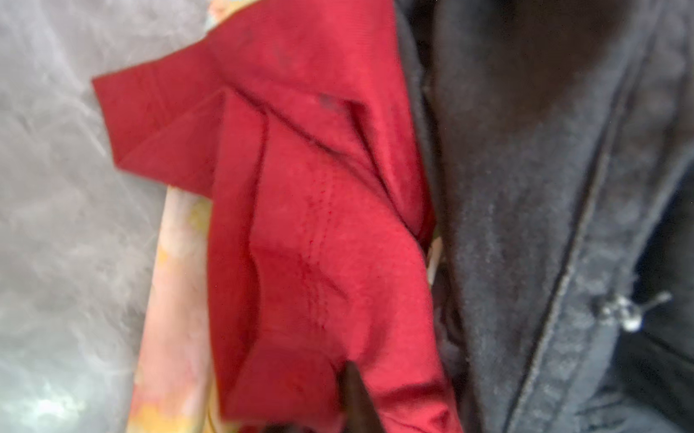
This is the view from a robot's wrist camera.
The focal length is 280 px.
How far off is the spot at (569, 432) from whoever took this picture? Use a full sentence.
The distance from the camera to the spot at (569, 432) is 9.6cm.
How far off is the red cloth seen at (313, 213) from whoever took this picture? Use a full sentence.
The distance from the camera to the red cloth seen at (313, 213) is 9.1cm.
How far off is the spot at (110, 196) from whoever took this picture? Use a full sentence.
The distance from the camera to the spot at (110, 196) is 11.0cm.
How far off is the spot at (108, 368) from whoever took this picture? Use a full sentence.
The distance from the camera to the spot at (108, 368) is 10.2cm.
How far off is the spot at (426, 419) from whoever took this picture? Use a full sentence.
The distance from the camera to the spot at (426, 419) is 10.1cm.
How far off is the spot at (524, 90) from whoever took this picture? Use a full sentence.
The distance from the camera to the spot at (524, 90) is 7.9cm.
